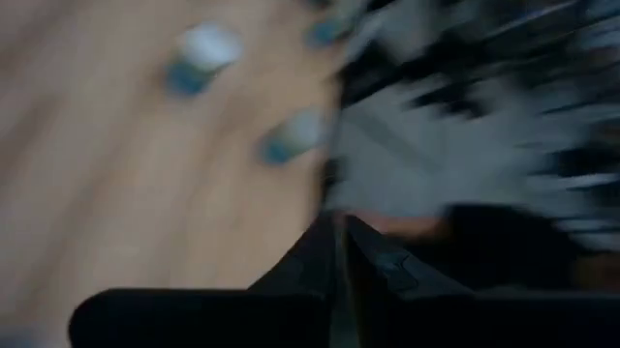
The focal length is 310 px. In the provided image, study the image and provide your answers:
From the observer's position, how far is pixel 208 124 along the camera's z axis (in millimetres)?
490

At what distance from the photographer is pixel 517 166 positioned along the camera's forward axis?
9.206 feet

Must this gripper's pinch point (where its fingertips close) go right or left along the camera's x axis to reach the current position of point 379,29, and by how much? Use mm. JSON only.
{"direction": "right", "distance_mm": 151}

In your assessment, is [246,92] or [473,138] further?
[473,138]

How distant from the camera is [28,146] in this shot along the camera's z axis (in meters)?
0.346

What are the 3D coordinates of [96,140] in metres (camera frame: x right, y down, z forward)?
(-0.270, -0.046, 0.389)

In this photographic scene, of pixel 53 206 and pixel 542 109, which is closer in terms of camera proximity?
pixel 53 206

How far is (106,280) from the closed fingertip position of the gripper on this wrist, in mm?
375

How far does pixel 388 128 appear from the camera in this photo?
2.281m

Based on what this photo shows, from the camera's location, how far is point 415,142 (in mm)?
2477

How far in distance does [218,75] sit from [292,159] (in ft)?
0.627

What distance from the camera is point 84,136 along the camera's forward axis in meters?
0.381

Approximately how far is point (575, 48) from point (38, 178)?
322.0 cm

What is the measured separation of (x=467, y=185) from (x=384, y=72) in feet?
7.497

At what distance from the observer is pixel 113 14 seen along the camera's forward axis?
0.431 m

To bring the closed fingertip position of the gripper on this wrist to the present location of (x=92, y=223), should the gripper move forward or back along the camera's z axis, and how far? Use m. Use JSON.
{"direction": "forward", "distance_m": 0.259}

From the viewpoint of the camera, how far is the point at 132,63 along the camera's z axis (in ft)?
1.424

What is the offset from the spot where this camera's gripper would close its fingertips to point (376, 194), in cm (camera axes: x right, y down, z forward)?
(40.5, 9.6, 193.5)

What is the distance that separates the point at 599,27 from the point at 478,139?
1.187 m

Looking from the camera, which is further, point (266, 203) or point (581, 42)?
point (581, 42)

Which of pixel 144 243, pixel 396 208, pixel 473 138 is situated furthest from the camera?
pixel 473 138

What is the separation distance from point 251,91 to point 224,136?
0.106m

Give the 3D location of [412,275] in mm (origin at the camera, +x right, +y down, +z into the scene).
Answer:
(21, 20, 64)

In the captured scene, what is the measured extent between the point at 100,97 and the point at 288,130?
25.8 cm

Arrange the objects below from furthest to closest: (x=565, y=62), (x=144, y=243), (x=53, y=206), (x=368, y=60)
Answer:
(x=565, y=62) → (x=368, y=60) → (x=144, y=243) → (x=53, y=206)

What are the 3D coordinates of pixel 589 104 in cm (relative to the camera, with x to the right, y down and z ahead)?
(230.2, -60.2, 257.9)

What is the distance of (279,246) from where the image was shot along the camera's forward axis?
0.527 m
